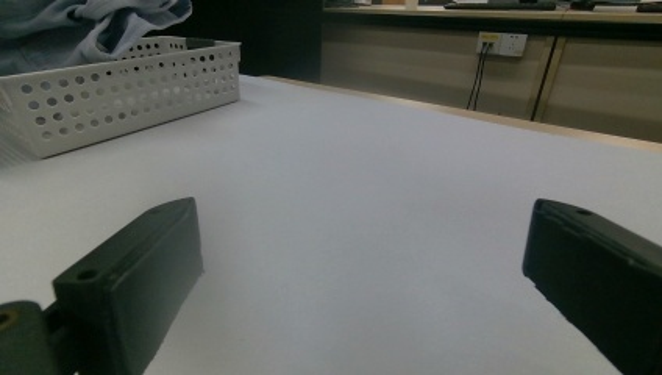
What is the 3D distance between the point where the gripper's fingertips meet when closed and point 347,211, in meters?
0.150

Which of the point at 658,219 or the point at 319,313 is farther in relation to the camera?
the point at 658,219

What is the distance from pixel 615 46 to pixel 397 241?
1.371m

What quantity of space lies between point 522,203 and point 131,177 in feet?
1.112

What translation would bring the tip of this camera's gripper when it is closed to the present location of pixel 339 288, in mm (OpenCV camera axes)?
(-4, 52, 82)

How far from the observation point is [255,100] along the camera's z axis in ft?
1.711

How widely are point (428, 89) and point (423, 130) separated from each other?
1.237 m

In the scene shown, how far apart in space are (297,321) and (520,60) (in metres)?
1.448

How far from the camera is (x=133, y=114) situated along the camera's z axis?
400mm

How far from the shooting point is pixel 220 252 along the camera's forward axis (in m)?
0.221

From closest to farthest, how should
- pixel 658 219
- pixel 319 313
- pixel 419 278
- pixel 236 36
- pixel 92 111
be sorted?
pixel 319 313, pixel 419 278, pixel 658 219, pixel 92 111, pixel 236 36

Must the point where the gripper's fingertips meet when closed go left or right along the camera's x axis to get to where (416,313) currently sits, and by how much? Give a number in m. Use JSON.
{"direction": "right", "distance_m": 0.036}

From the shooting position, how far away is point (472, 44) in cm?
135.2

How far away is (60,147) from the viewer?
35.3 cm

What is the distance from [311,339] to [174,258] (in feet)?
0.361

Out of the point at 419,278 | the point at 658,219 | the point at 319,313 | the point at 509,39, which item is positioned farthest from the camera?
the point at 509,39

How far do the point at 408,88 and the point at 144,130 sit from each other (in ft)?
4.490

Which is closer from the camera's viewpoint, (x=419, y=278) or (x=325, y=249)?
(x=419, y=278)

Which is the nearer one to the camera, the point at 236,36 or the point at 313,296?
the point at 313,296

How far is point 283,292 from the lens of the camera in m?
0.192

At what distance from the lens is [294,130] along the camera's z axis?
41.1 centimetres

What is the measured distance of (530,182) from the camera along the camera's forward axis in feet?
0.975

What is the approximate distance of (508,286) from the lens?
0.637ft

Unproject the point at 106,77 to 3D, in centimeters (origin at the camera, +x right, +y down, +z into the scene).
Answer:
(-24.2, -11.9, 36.4)

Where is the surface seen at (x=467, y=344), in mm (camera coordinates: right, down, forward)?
(66, 76, 163)

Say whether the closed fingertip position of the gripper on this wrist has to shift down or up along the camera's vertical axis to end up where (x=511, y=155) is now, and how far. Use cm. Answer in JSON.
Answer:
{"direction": "up", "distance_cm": 3.8}

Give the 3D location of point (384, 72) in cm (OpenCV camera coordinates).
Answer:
(25.9, -54.5, 161.7)
